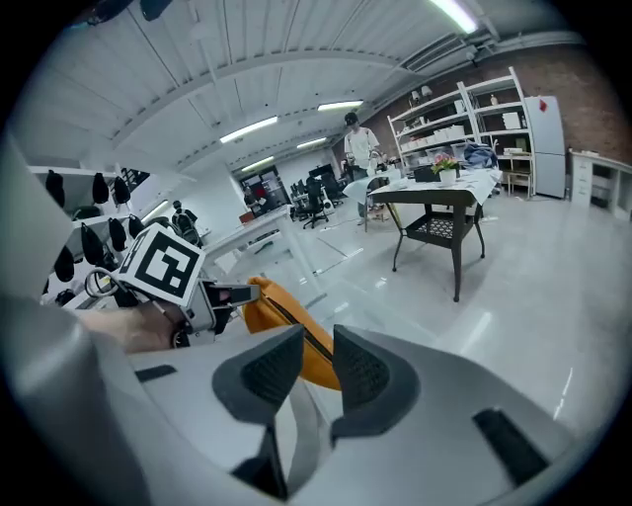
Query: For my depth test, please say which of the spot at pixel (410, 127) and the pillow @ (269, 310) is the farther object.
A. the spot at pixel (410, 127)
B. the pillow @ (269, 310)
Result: A
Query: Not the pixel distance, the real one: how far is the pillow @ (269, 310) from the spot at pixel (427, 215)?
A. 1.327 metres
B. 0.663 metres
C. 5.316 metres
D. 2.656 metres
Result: A
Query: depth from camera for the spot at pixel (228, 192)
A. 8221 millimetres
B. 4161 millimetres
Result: B
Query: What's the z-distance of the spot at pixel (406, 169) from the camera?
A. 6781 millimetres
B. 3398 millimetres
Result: B
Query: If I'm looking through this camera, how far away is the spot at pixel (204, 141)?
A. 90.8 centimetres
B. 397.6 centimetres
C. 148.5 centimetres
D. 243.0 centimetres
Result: D
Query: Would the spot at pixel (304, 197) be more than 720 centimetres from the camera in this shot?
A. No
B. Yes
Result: A
